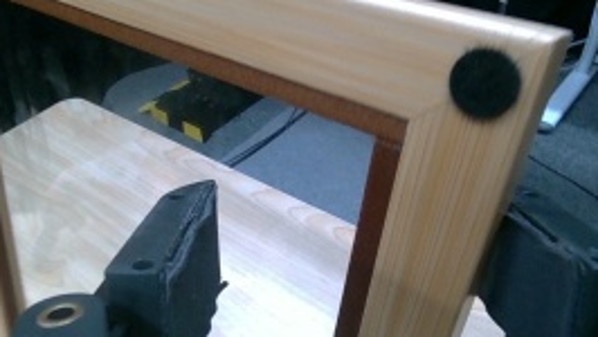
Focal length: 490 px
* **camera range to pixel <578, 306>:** 6.8 cm
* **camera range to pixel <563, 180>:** 132.1 cm
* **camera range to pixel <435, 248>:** 7.9 cm
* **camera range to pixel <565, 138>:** 144.7 cm
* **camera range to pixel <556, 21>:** 182.1 cm
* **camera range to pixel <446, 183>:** 7.5 cm
